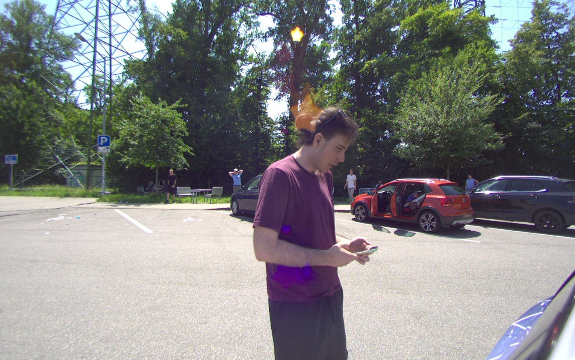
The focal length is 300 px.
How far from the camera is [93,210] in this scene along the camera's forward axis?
13.0 meters

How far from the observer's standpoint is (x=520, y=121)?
21.1 metres

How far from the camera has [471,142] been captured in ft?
51.7

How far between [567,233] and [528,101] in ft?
57.2

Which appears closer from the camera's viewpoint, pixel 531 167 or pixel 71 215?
pixel 71 215

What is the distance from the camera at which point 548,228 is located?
8.41m

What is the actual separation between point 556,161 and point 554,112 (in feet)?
15.9

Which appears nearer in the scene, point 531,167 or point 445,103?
point 445,103

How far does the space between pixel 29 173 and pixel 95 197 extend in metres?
31.9

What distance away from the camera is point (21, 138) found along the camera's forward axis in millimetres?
27228

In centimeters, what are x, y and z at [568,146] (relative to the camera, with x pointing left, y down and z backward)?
(-1977, -201, -2060)

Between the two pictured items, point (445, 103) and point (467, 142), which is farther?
point (445, 103)

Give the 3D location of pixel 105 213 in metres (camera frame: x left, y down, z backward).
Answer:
(7.07, 1.41, -11.83)

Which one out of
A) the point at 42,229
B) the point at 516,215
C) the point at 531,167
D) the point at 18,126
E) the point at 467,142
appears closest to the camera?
the point at 42,229

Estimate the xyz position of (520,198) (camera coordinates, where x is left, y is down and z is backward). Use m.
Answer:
(-7.10, 0.63, -8.91)

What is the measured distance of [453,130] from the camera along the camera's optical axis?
16.5 m

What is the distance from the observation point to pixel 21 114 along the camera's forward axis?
27.0 meters

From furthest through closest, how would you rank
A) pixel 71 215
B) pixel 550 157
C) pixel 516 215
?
pixel 550 157 → pixel 71 215 → pixel 516 215

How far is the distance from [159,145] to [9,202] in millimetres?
7923

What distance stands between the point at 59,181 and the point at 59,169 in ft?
7.04

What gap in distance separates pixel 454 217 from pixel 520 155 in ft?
55.0

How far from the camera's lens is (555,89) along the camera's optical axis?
24.0 metres

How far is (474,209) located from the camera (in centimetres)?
830
